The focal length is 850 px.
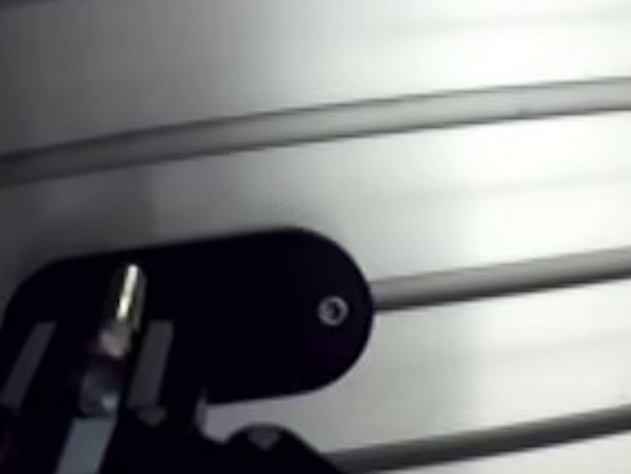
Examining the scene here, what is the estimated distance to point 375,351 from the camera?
243 mm

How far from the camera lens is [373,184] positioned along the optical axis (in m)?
0.236

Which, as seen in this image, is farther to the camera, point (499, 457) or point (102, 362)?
point (499, 457)

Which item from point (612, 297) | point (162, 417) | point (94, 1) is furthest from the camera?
point (612, 297)

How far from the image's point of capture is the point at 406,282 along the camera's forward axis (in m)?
0.245

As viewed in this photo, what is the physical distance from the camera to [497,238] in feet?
0.786

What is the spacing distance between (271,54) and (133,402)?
0.384ft

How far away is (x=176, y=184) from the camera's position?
9.14 inches

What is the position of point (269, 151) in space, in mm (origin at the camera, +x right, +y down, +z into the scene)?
(-13, -23, 232)

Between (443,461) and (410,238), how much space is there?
7.0cm

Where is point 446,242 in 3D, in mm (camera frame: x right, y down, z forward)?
(37, 1, 239)

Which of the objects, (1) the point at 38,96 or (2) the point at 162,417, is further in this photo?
(1) the point at 38,96

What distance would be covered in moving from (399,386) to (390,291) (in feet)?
0.092

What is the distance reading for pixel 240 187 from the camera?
0.765 ft

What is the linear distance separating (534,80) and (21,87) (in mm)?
144

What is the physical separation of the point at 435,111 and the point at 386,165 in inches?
0.85

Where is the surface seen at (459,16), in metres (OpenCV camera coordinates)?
(0.040, -0.061, 0.229)

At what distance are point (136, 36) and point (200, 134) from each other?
33 millimetres

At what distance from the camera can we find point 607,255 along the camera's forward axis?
249mm

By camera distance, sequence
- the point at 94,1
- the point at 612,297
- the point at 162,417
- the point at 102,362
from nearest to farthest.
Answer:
the point at 162,417
the point at 102,362
the point at 94,1
the point at 612,297

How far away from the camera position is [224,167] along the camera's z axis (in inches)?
9.14

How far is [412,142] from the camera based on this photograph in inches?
9.23

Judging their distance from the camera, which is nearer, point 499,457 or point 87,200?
point 87,200
